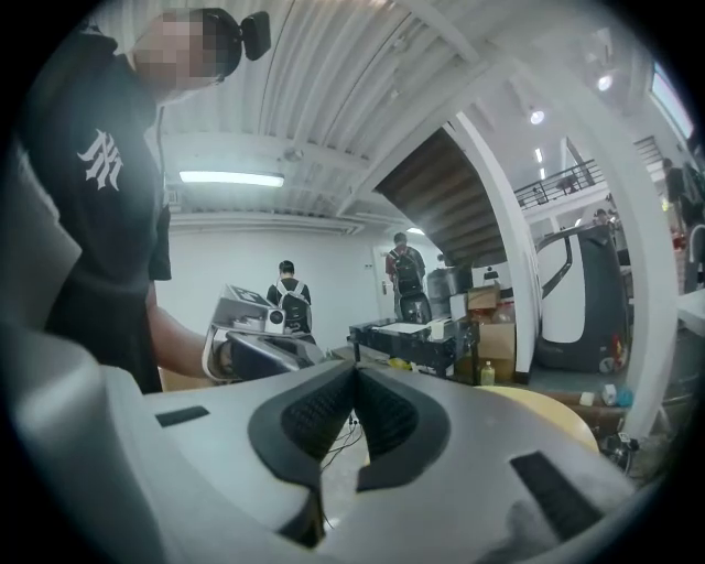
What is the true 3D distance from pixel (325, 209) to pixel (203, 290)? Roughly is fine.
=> About 259cm.
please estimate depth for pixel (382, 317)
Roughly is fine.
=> About 364cm.
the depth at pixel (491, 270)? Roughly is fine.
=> About 149cm.
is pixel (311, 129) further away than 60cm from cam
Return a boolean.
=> True
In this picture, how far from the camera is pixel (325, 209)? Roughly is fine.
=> About 307cm.
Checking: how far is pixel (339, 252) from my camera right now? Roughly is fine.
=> About 343cm.
